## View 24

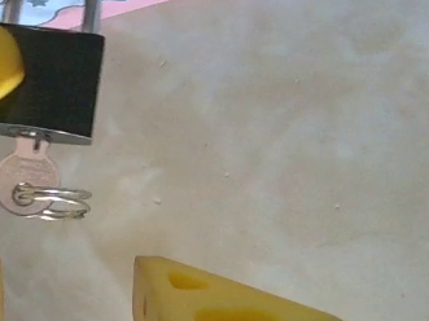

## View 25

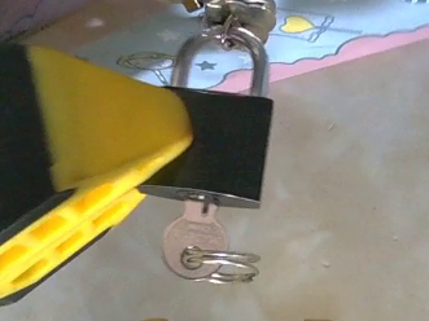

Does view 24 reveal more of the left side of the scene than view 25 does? No.
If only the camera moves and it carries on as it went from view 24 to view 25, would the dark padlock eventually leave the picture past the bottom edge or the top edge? The bottom edge.
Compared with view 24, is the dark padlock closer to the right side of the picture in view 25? Yes.
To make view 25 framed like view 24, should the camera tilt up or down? Down.
